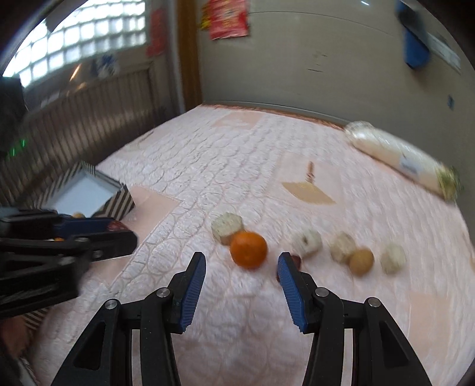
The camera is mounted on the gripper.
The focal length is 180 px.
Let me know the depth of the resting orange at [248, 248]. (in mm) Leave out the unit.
143

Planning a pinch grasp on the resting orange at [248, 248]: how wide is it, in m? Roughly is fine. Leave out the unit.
0.03

